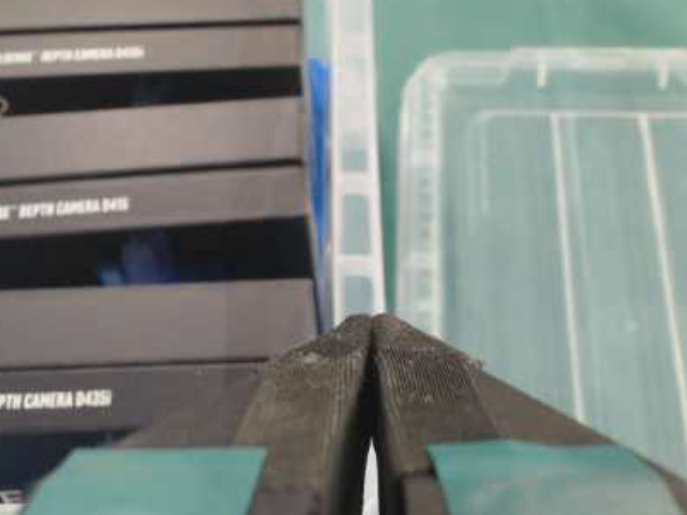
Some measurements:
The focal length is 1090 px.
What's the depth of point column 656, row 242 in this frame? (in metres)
~0.503 m
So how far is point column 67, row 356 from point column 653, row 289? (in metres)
~0.269 m
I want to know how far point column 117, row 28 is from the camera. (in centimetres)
~43.1 cm
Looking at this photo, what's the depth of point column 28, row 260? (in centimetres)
~37.8 cm
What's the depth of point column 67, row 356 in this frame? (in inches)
~13.3 in
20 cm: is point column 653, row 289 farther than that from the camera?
Yes
